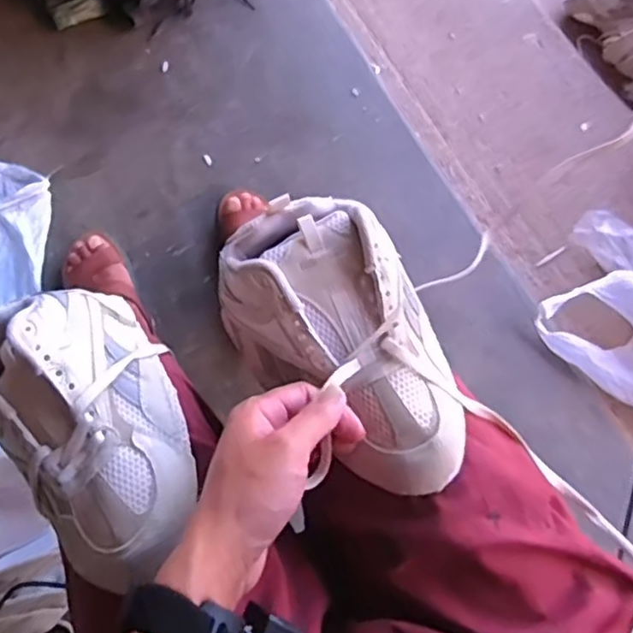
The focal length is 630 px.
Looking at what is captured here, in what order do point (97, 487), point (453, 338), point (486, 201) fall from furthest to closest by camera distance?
1. point (486, 201)
2. point (453, 338)
3. point (97, 487)

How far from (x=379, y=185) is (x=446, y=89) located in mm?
234

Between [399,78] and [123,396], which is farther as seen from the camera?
[399,78]

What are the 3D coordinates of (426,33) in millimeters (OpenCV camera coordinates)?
(203, -527, 1152)

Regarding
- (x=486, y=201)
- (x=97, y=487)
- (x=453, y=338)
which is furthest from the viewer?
(x=486, y=201)

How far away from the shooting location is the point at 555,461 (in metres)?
0.936

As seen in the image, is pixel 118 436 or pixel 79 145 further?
pixel 79 145

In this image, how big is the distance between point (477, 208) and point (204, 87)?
0.510m

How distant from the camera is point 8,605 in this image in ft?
2.326

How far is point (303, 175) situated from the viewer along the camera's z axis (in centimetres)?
103.0

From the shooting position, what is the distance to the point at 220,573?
0.328m

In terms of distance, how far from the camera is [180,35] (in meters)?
1.073

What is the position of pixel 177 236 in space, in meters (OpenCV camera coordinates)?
(-0.220, -0.126, 0.962)

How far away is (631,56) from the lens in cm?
116.5

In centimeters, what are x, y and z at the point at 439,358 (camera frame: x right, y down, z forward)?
(8.4, 2.8, 46.5)

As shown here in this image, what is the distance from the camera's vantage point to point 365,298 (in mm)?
439

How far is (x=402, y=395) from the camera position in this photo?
1.408 feet

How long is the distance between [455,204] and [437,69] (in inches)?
10.91

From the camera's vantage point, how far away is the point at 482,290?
957mm

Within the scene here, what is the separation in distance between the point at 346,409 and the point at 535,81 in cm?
95.3

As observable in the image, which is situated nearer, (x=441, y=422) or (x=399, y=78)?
(x=441, y=422)

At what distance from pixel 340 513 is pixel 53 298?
250 millimetres

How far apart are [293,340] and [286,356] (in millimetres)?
17
